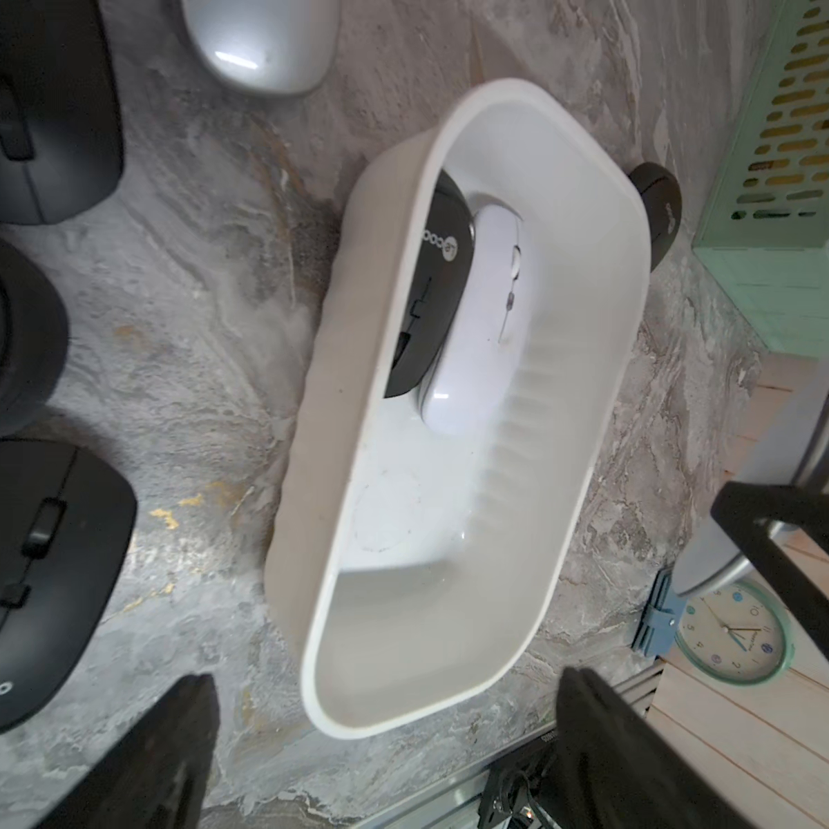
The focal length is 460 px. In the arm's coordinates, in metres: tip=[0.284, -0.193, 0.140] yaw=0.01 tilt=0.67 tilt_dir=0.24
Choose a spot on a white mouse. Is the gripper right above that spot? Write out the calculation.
White mouse: at (479, 358)
Where the gripper would land: (197, 472)
Offset right in the image: about 0.132 m
Offset up in the image: about 0.033 m
Image right, in the arm's axes = (cos(yaw), sin(yaw)) = (cos(0.01), sin(0.01)) = (1.000, 0.010)
Image up, in the arm's axes = (-sin(yaw), cos(yaw)) = (-0.010, 1.000)
Move = offset right * image right + offset up * image up = 0.132 * (1.000, 0.010) + 0.033 * (-0.010, 1.000) = (0.132, 0.034) m
Goal = tip + move = (0.284, -0.193) + (0.132, 0.034) = (0.416, -0.159) m
Length of the move = sqrt(0.132^2 + 0.034^2) = 0.136 m
Lined up (within 0.02 m)? 0.136 >= 0.02, so no
